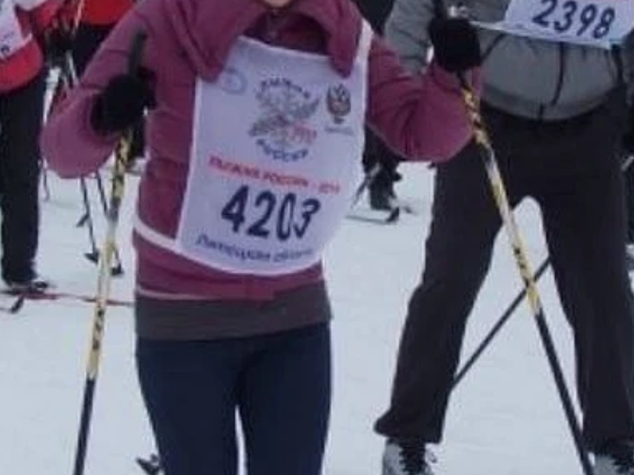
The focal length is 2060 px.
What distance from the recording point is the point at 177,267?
13.3ft

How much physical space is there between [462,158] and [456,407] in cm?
207

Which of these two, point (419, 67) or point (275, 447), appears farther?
point (419, 67)

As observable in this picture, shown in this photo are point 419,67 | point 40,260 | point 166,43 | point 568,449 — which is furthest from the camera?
point 40,260

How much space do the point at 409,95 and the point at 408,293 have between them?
18.1 ft

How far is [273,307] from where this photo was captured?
4.08 m

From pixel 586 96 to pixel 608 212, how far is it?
0.33m

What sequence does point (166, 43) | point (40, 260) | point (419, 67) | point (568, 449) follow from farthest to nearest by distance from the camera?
point (40, 260)
point (568, 449)
point (419, 67)
point (166, 43)

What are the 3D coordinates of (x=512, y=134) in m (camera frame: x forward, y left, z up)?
(5.73, -0.54, 0.28)

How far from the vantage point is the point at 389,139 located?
4.28m

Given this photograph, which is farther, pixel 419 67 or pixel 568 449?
pixel 568 449

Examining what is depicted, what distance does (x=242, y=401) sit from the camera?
415 centimetres

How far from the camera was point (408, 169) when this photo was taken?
13.5 m

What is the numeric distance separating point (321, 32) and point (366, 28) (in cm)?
14

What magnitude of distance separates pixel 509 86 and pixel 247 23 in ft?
6.06

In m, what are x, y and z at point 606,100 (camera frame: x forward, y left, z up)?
(5.82, -0.81, 0.38)

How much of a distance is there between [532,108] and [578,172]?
0.72ft

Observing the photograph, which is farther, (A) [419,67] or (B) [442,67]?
(A) [419,67]

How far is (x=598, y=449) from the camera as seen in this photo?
5.92 m

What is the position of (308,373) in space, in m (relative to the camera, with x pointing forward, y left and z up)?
(4.11, 0.02, -0.27)

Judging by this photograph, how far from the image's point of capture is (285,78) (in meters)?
4.03

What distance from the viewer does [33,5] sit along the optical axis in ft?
32.4

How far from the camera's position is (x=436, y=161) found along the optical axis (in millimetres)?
4428
